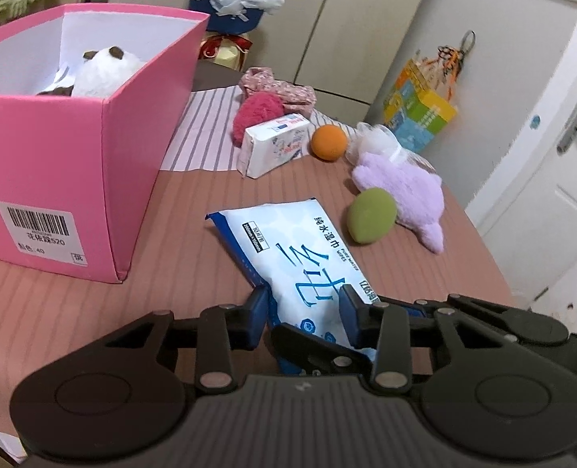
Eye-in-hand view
Check: point (x=526, y=65) nearer than 1 m to camera? Answer yes or no.
=> Yes
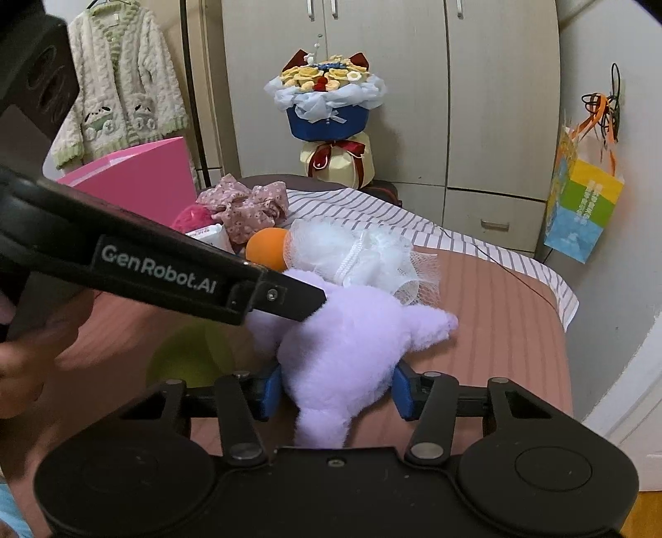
Check: point (x=373, y=67) nearer than 1 m to camera? Answer yes or no.
=> Yes
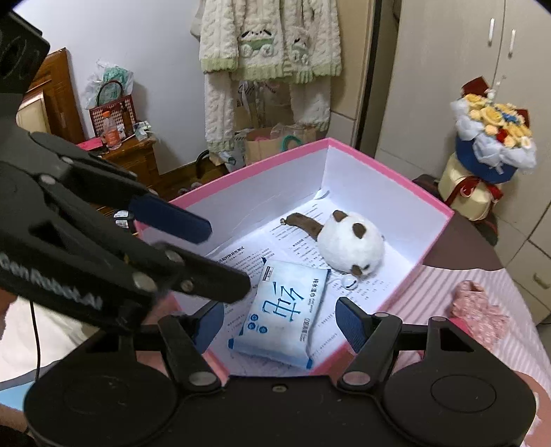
Check: point (x=291, y=386) nearer than 0.023 m to camera? Answer yes or no.
=> No
